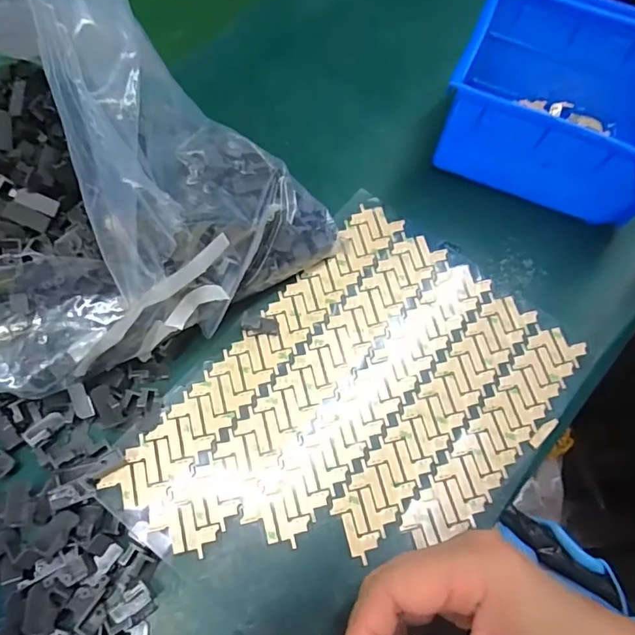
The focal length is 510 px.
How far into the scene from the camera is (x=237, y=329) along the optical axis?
11.80 inches

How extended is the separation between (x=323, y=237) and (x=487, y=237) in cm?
11.3

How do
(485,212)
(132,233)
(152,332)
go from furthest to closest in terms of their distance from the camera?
(485,212)
(152,332)
(132,233)

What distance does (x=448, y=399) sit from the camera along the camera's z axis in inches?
11.49

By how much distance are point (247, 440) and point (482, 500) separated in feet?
0.428

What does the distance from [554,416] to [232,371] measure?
18.6 centimetres

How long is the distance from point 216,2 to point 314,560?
419 mm

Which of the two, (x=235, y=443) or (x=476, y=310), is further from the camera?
(x=476, y=310)

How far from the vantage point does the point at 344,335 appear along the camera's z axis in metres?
0.304

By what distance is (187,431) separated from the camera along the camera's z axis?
26.9cm

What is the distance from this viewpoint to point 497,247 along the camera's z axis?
0.341 m

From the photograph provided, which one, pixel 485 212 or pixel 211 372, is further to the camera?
pixel 485 212

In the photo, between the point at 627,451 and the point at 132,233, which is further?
the point at 627,451

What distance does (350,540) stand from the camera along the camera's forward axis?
0.831 feet

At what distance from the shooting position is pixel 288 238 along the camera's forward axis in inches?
11.49

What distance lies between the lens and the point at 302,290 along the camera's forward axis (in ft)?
1.032

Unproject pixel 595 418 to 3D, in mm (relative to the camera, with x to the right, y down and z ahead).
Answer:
(363, 134, 666)

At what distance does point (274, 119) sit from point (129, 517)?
0.893ft

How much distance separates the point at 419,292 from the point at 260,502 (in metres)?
0.159

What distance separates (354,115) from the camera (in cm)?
36.6

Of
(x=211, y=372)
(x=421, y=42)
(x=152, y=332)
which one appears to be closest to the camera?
(x=152, y=332)

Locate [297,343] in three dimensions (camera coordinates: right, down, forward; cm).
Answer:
(-1.2, 1.6, 29.9)

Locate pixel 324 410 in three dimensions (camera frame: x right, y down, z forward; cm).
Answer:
(0.3, 5.3, 28.3)
